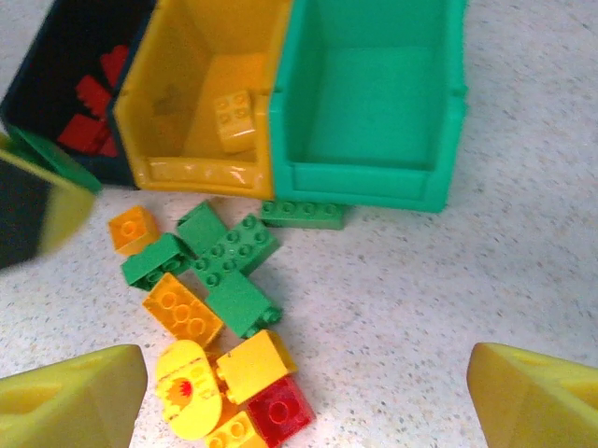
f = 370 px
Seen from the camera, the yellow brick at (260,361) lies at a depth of 234 millimeters.
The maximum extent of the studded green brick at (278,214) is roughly 63 millimeters.
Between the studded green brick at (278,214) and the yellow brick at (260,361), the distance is 108 millimeters.
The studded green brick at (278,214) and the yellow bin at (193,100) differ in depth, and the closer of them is the studded green brick.
